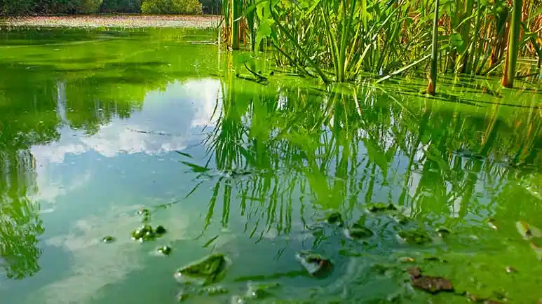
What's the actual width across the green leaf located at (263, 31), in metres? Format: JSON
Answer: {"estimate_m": 0.06}
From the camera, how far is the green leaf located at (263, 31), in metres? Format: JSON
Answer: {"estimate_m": 2.61}
